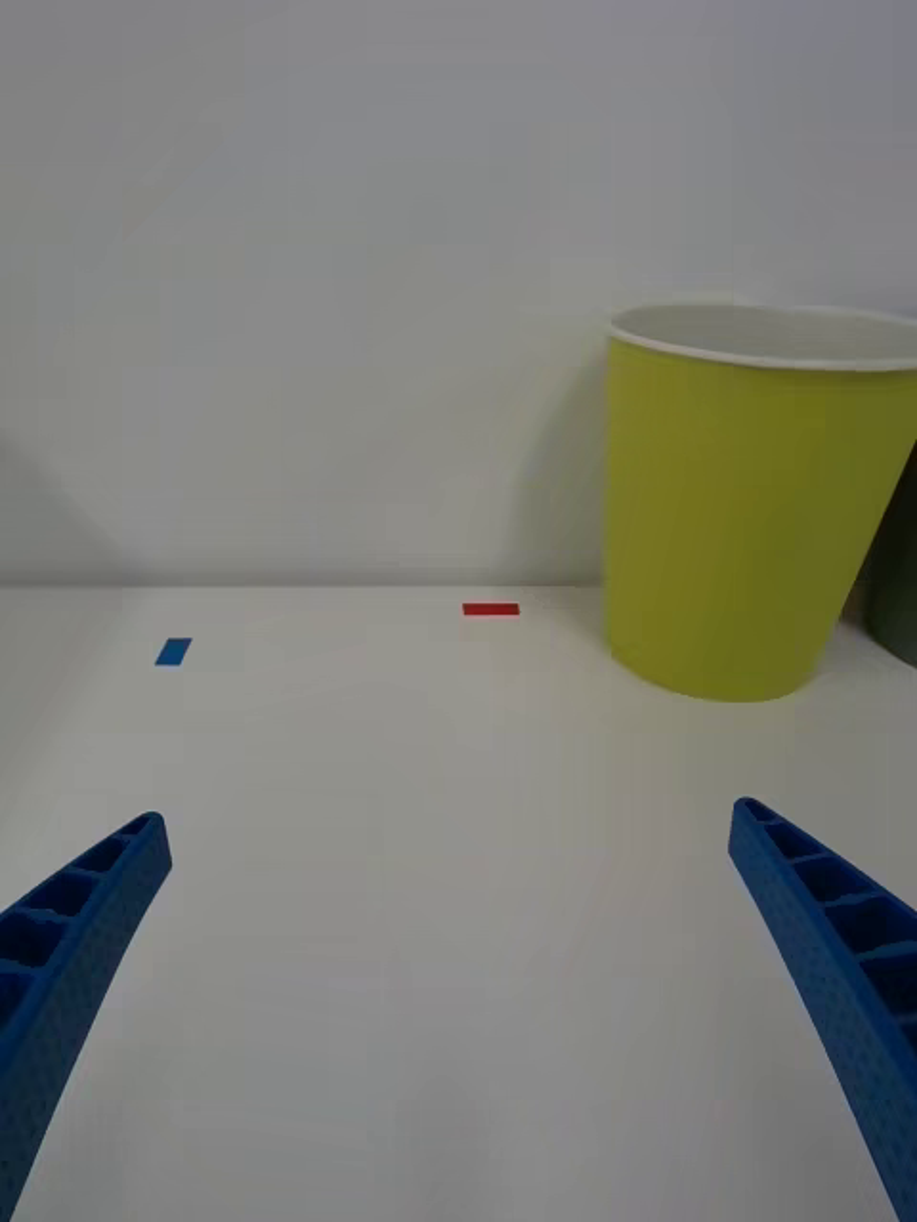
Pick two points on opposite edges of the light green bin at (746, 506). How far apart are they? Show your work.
Physical size ≈ 28.0 cm
Edges: (755, 702), (761, 308)
Size in pixels = √((761 − 755)² + (702 − 308)²) = 394 px
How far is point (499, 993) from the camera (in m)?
0.326
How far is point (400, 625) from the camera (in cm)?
59.5
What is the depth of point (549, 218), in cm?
50.8
